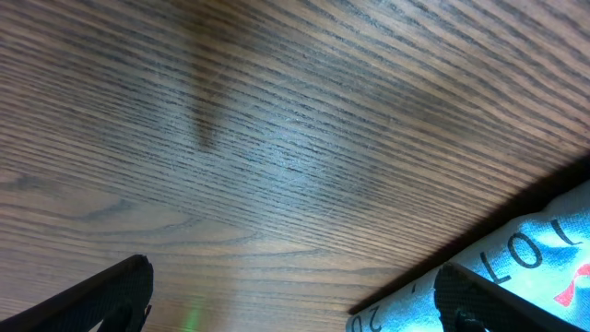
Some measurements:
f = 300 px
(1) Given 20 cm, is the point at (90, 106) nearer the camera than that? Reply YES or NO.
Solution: YES
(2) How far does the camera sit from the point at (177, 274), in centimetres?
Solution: about 17.1 cm
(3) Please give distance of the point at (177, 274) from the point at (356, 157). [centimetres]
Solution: about 12.5 cm
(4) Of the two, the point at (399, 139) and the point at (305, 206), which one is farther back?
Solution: the point at (305, 206)
